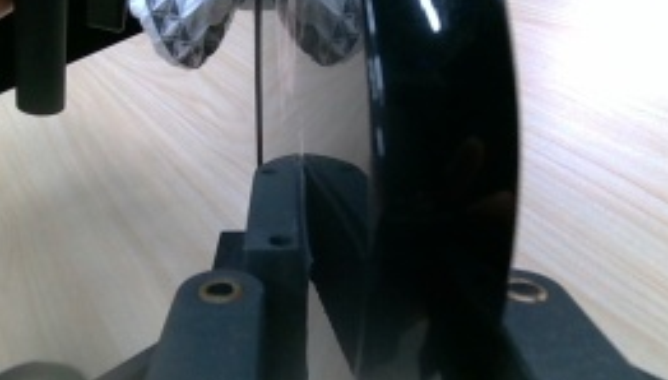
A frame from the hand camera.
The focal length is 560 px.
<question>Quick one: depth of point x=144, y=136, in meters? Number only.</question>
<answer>0.394</answer>
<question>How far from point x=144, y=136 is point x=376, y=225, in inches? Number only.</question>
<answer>14.3</answer>
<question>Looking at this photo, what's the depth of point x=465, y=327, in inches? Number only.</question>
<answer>2.8</answer>
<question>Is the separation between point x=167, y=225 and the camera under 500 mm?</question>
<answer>yes</answer>
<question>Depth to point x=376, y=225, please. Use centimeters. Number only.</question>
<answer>6.4</answer>
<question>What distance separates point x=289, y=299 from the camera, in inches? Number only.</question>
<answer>3.2</answer>
